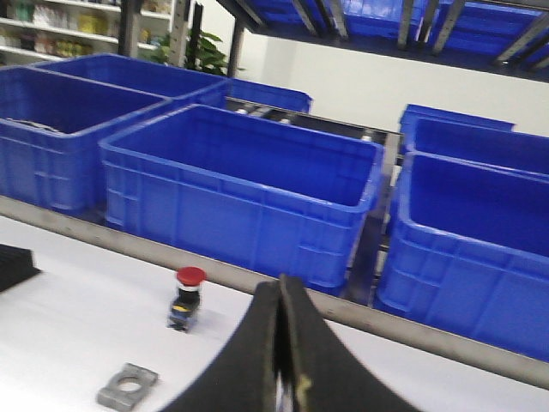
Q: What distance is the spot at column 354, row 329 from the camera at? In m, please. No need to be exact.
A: about 0.62 metres
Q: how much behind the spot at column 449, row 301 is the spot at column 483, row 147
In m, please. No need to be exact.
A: about 0.48 metres
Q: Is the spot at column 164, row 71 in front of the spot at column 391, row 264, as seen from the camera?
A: no
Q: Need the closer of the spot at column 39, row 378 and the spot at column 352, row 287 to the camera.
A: the spot at column 39, row 378
